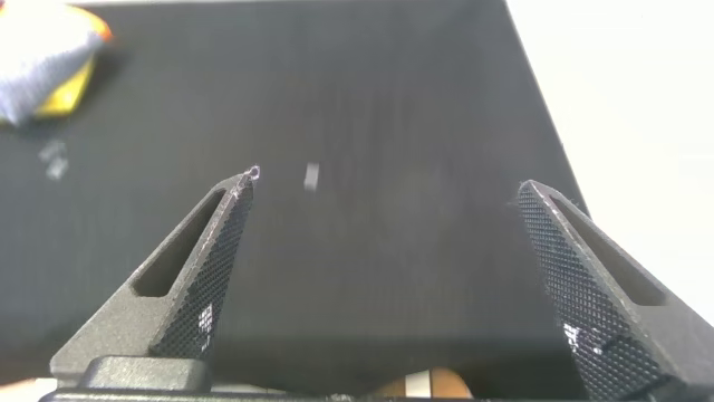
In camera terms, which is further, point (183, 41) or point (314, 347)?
point (183, 41)

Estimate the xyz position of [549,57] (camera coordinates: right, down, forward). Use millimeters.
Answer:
(273, -206, 502)

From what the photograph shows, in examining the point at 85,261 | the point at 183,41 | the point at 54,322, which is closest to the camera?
the point at 54,322

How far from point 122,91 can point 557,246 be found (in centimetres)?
60.2

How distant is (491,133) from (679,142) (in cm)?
20.1

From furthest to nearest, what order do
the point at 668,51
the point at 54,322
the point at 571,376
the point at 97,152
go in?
the point at 668,51 > the point at 97,152 > the point at 54,322 > the point at 571,376

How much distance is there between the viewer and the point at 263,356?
0.308 m

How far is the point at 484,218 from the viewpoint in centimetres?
36.3

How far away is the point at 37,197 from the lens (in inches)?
16.44

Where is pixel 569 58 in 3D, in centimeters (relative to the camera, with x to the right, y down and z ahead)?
(29.9, -20.3, 49.9)

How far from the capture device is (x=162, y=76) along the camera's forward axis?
0.534m

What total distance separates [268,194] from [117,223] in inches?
6.50

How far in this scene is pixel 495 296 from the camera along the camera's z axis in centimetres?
31.8

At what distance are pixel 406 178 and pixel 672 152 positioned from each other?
0.950ft

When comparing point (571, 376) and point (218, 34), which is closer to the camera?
point (571, 376)

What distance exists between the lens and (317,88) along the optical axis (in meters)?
0.495

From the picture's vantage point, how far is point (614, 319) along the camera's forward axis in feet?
0.259

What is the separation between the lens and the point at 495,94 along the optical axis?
466 mm

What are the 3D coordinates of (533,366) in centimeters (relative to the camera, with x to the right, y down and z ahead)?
(14.2, 12.8, 28.4)

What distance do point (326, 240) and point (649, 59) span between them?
0.506 meters

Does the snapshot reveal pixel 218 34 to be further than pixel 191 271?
Yes

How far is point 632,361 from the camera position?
74 mm

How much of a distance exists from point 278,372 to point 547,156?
355mm
